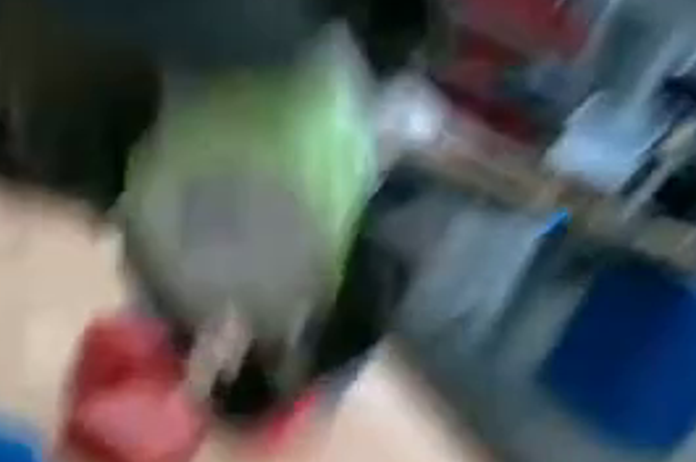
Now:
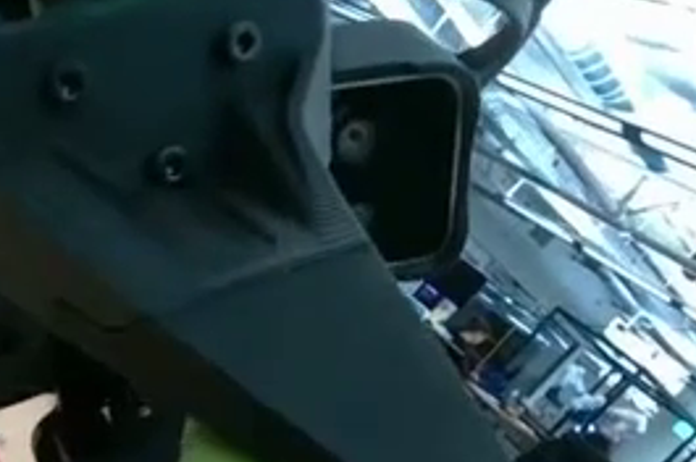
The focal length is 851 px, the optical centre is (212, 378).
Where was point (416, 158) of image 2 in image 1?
moved
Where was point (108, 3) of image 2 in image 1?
moved
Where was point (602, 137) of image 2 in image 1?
out of view
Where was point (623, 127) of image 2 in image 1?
out of view
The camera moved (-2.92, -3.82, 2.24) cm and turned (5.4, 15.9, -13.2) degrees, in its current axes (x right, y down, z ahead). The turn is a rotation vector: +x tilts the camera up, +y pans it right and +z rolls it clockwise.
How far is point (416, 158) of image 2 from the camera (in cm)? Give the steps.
In image 1: it moved, so can't triangulate
Estimated depth ≈ 17.6 cm
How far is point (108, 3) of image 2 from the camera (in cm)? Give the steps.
In image 1: it moved, so can't triangulate
Estimated depth ≈ 10.7 cm
